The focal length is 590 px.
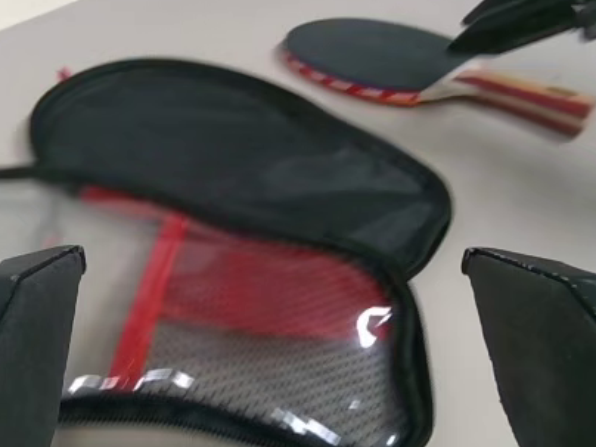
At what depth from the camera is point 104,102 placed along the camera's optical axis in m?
0.38

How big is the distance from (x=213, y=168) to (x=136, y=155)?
4.6 cm

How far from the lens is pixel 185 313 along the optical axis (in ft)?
0.76

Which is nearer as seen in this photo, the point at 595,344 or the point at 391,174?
the point at 595,344

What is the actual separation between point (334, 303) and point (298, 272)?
22 mm

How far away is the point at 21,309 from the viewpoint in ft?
0.23

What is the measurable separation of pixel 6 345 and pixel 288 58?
444 millimetres

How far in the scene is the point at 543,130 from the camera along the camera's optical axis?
431mm

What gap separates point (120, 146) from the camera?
340 millimetres

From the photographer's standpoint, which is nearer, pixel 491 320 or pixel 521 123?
pixel 491 320

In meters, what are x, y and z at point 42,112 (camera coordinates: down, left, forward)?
(-0.070, 0.162, 0.353)

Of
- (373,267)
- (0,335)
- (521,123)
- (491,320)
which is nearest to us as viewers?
(0,335)

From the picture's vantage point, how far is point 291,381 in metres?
0.22

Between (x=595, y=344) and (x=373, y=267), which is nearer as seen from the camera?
(x=595, y=344)

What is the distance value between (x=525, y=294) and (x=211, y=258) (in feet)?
0.60

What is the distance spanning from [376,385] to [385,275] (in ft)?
0.18

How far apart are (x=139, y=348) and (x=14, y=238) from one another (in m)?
0.11

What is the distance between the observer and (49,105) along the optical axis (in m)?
0.36

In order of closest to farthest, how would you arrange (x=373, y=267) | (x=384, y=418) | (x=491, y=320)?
(x=491, y=320) < (x=384, y=418) < (x=373, y=267)

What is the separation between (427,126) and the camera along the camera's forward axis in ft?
1.38

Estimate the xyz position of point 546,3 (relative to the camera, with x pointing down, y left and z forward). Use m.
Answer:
(-0.123, -0.138, 0.339)

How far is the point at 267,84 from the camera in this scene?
1.381ft

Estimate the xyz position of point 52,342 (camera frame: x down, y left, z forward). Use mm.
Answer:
(18, 36, 83)
